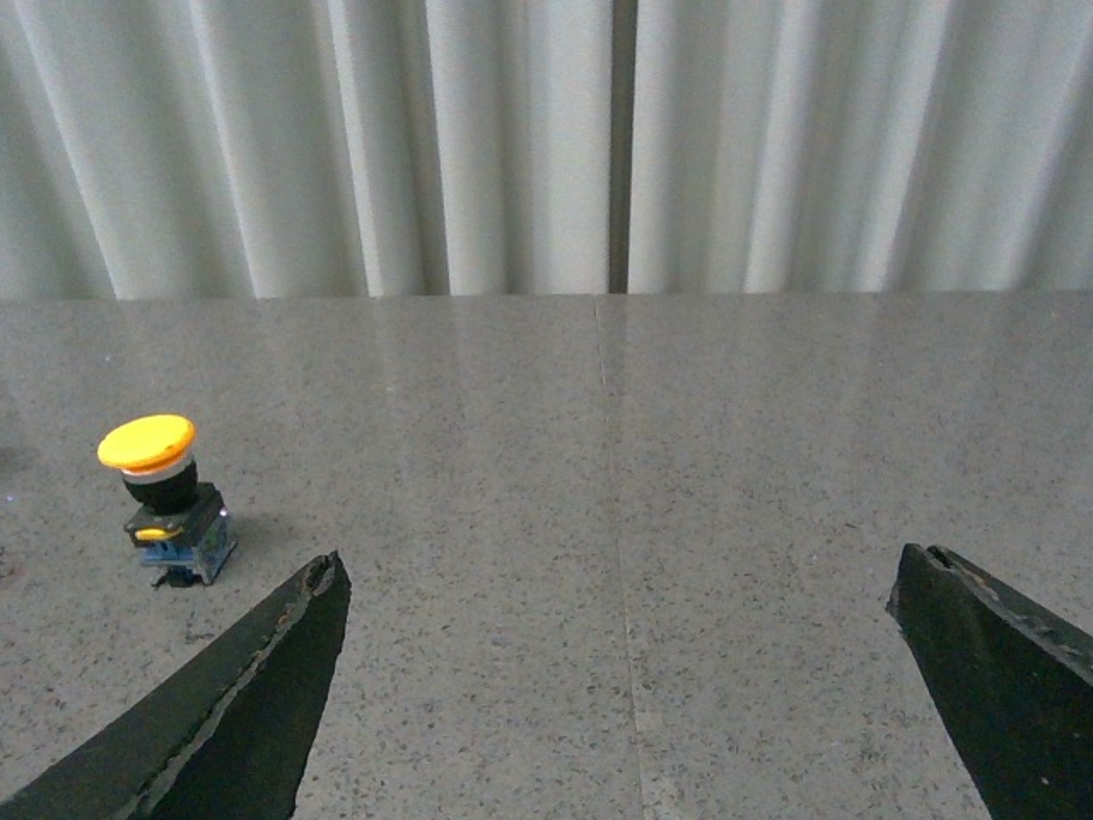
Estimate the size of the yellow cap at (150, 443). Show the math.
Real span ≈ 3.8 cm
Edges: (101, 443), (190, 443)
Apparent span = 190 − 101 = 89 px
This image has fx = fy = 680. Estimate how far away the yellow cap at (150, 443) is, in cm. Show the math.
Distance from the camera = focal length × real span / apparent span = 680 × 3.8 / 89 = 29.0 cm
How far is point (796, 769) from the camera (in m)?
0.24
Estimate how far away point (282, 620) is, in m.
0.08
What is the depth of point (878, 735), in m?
0.26
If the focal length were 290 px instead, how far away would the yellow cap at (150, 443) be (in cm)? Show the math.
Distance from the camera = focal length × real span / apparent span = 290 × 3.8 / 89 = 12.4 cm
